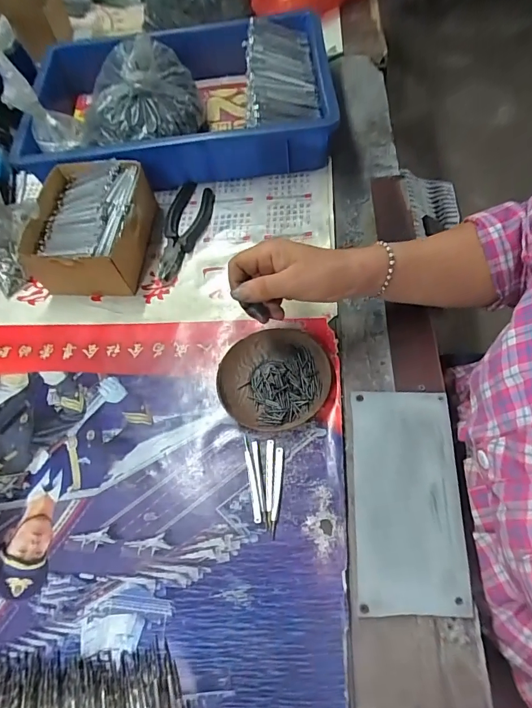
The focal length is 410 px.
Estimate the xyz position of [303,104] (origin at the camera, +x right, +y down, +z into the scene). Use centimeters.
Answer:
(5.3, -33.6, 57.2)

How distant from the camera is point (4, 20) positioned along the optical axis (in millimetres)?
590

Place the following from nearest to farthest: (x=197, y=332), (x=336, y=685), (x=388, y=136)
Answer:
(x=336, y=685) → (x=197, y=332) → (x=388, y=136)

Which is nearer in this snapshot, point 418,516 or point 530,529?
point 530,529

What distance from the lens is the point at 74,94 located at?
0.699 metres

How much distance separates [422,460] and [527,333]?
0.146 metres

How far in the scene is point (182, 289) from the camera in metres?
0.513

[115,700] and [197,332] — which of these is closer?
[115,700]

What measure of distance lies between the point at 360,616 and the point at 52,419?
368 millimetres

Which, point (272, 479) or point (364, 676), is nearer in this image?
point (364, 676)

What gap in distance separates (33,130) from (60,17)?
333mm

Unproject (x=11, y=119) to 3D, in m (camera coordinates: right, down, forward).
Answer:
(-0.391, -0.359, 0.665)

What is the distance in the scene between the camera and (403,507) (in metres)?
0.358

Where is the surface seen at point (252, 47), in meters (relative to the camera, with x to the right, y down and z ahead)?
(-0.018, -0.441, 0.617)

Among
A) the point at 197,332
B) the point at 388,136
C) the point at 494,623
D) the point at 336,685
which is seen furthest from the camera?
the point at 388,136

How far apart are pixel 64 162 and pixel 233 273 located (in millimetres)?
317

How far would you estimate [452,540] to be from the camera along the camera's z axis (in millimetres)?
345

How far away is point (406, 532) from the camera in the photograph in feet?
1.151

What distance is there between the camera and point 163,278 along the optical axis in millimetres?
519

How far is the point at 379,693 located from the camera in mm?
305

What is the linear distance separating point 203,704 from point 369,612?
152 millimetres

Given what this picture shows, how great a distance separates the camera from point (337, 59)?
2.412 feet

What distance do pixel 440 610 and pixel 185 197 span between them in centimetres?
55.5
